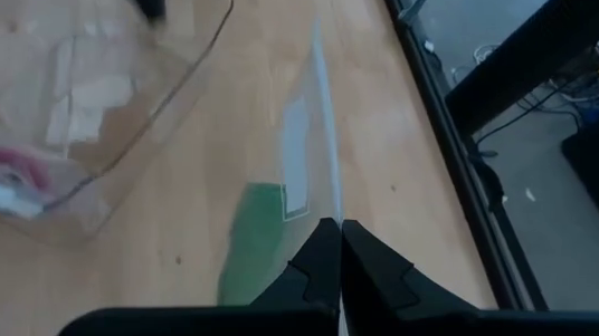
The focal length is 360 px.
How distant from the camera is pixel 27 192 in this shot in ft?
0.969

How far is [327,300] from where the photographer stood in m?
0.060

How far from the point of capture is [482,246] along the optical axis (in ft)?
1.337

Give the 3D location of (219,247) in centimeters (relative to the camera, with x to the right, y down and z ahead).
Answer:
(-7.1, 7.1, 32.3)

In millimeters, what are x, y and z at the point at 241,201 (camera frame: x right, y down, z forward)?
(-55, 32, 350)

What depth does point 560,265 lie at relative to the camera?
1508 millimetres

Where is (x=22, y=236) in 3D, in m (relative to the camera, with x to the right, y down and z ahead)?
(-0.215, 0.053, 0.280)

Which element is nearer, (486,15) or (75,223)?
(75,223)

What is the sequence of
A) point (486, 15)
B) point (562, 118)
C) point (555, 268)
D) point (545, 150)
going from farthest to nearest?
point (486, 15) → point (562, 118) → point (545, 150) → point (555, 268)

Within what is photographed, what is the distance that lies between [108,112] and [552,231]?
6.023 ft

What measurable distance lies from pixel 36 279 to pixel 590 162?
7.364 ft

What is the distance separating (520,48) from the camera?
33.56 inches

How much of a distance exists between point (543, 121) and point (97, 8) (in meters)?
2.197

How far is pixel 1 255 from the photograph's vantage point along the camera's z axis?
27.0cm

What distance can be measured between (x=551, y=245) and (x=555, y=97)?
1.017 metres

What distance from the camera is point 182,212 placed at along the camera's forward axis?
1.073 ft

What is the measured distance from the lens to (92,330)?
35 mm

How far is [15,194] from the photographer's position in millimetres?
292

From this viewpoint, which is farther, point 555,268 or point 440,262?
point 555,268

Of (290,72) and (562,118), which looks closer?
(290,72)

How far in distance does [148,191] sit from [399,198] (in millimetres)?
264

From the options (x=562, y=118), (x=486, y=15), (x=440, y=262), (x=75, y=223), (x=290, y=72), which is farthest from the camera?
(x=486, y=15)

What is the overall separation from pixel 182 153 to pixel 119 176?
61mm
